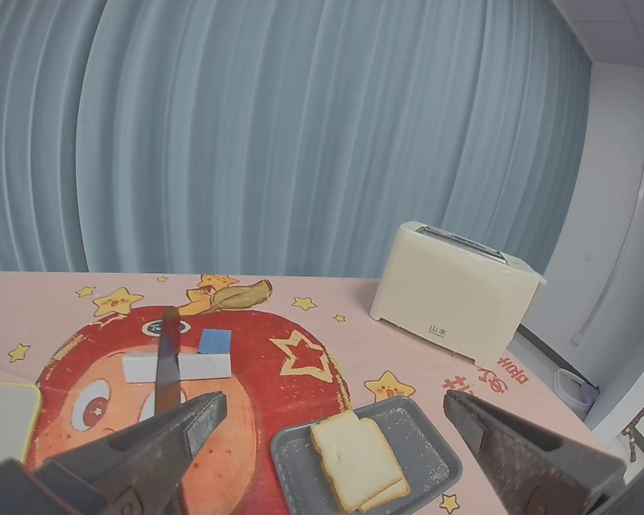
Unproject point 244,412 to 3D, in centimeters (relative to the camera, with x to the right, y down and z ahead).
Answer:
(-7.4, 14.4, 18.7)

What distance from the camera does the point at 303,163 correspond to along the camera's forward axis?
2.774ft

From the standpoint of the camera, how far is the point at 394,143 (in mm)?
918

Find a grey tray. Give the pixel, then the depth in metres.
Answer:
(305, 494), 0.122 metres

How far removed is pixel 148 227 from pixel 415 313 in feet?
3.102

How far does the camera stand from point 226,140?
74.1 cm

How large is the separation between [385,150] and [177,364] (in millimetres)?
999

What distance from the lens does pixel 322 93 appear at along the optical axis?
0.766 meters

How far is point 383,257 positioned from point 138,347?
3.427 ft

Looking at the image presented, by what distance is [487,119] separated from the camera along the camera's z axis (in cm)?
96.7

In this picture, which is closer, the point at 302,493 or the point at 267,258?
the point at 302,493

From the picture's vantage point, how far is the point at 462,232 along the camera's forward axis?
3.930 ft

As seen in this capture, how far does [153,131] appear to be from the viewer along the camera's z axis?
2.231 ft

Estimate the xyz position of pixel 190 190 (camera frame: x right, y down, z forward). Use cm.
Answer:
(-46.7, -24.7, 76.8)

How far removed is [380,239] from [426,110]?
0.618 metres

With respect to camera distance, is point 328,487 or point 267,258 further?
point 267,258

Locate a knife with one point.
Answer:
(166, 361)

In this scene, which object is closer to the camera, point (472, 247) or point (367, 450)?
point (367, 450)

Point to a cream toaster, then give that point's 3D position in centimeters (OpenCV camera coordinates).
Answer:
(452, 298), at (18.1, 5.5, 29.7)

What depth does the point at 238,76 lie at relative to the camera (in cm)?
67.0
